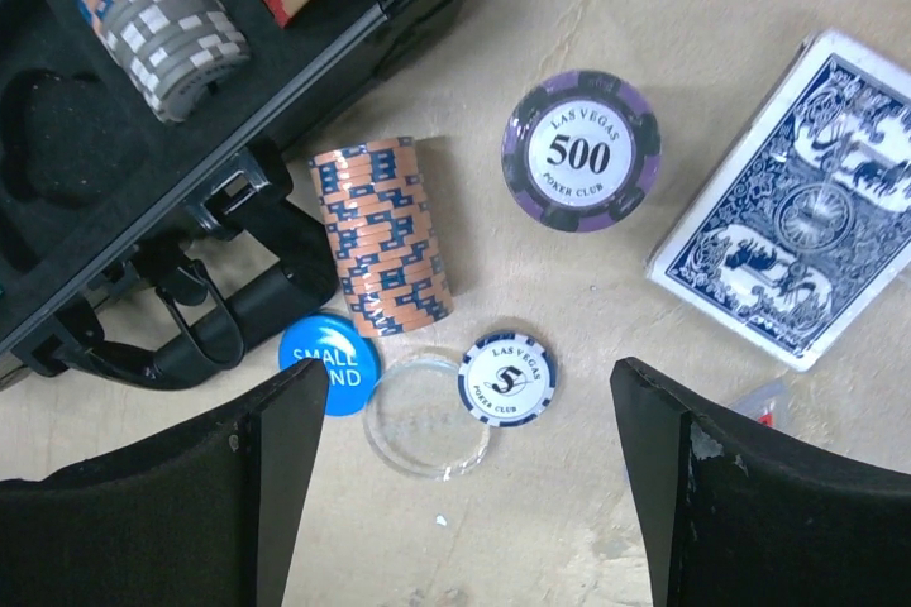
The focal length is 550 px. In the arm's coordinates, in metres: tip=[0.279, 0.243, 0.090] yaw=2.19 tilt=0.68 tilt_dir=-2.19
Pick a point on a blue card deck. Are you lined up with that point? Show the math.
Blue card deck: pixel (864, 157)
Going straight down, the gripper lands at: (521, 300)
Error right in the image ~ 0.108 m
Error up in the image ~ 0.055 m
Image right, in the arm's axes = (cos(yaw), sin(yaw)) = (cos(2.19), sin(2.19)) = (-0.580, 0.814)
Image up, in the arm's axes = (-sin(yaw), cos(yaw)) = (-0.814, -0.580)
Move = error right * image right + error up * image up = 0.108 * (-0.580, 0.814) + 0.055 * (-0.814, -0.580) = (-0.107, 0.056) m
Target = tip + move = (0.279, 0.243) + (-0.107, 0.056) = (0.172, 0.299) m
Length of the move = sqrt((-0.107)**2 + 0.056**2) = 0.121 m
Lined up (within 0.02 m)? 0.121 >= 0.02, so no
